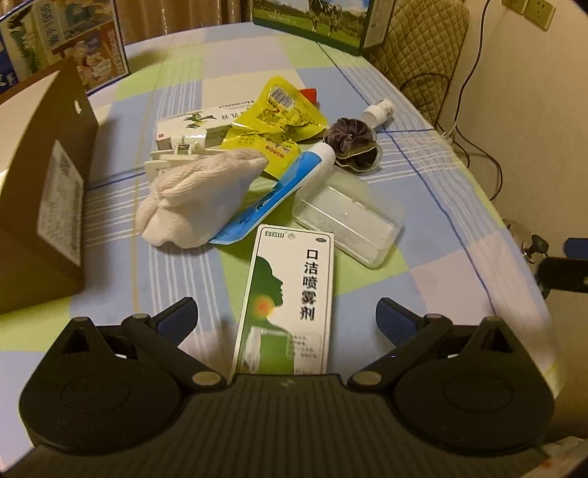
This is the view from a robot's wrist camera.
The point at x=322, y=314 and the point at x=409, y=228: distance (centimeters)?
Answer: 13.2
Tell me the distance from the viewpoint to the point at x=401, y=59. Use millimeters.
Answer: 612
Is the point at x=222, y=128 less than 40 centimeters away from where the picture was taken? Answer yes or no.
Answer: yes
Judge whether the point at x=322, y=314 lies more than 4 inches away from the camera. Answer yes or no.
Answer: yes
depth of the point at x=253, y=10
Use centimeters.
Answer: 46.6
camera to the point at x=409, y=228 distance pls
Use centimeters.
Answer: 24.0
